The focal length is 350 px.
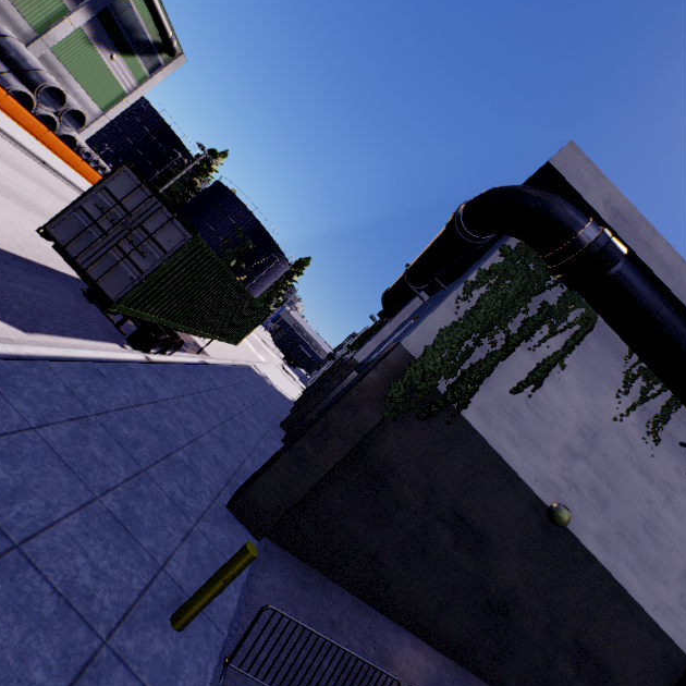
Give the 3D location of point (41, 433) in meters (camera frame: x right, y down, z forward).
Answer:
(-4.01, 1.21, 4.61)

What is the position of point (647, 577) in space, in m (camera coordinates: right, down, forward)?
(7.02, 5.42, 8.08)

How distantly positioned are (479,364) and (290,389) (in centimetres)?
2633

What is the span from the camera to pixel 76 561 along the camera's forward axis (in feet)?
12.1

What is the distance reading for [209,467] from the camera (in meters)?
7.76

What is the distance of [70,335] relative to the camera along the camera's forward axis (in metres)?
7.74

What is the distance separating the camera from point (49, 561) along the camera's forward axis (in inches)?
137

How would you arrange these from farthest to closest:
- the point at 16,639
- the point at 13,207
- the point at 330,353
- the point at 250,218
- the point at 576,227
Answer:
the point at 330,353, the point at 250,218, the point at 13,207, the point at 576,227, the point at 16,639

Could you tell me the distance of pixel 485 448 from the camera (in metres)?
8.02

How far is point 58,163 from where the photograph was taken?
73.7ft

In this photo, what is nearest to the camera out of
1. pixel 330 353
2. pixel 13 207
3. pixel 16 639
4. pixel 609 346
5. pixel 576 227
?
pixel 16 639

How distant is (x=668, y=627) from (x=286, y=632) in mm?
8967

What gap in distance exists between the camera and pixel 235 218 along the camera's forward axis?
5312cm

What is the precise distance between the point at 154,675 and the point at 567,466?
27.9 ft

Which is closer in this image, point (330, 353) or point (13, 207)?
point (13, 207)

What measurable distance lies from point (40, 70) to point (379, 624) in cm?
3595

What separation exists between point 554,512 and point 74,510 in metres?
8.69

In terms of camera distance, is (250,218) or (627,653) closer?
(627,653)

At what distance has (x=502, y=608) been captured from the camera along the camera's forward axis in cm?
779

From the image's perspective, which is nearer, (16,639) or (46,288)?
(16,639)

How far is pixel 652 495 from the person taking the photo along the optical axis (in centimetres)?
822

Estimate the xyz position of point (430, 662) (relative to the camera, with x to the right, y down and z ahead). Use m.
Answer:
(1.78, 6.47, 7.06)

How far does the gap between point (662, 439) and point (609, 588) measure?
367cm
